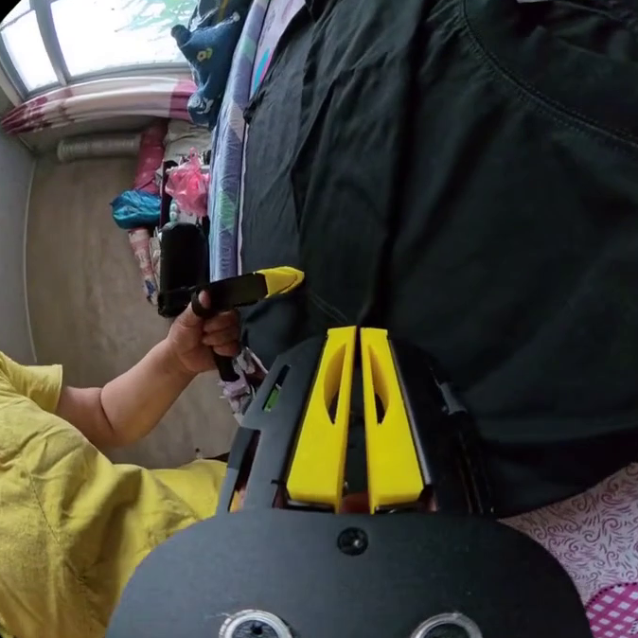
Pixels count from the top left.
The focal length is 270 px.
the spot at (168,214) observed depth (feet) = 5.5
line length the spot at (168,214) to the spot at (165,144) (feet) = 3.1
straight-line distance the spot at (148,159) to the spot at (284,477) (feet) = 9.2
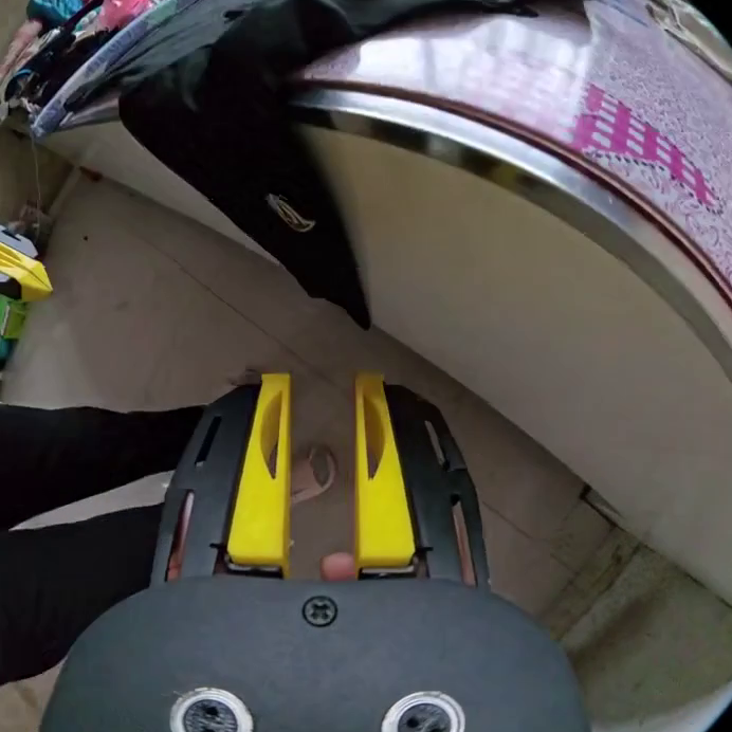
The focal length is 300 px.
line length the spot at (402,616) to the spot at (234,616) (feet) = 0.1
